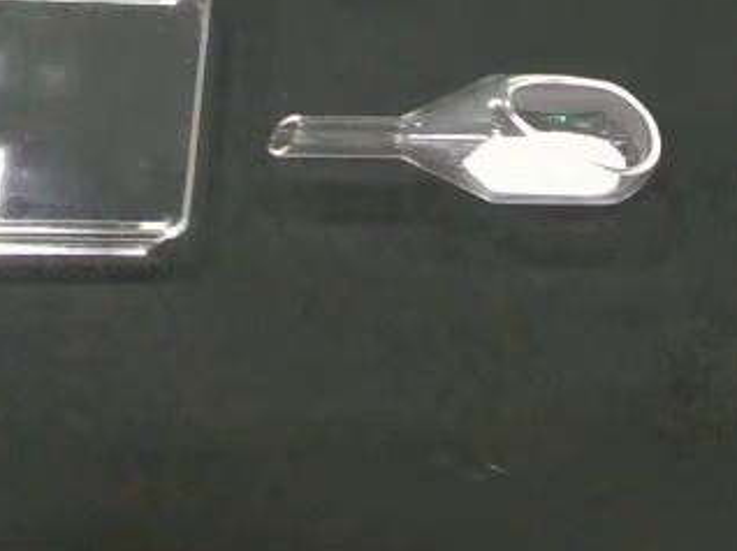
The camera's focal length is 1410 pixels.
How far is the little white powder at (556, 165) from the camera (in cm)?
40.0
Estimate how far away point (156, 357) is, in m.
0.357
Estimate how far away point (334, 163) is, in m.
0.395
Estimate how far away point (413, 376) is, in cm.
36.0
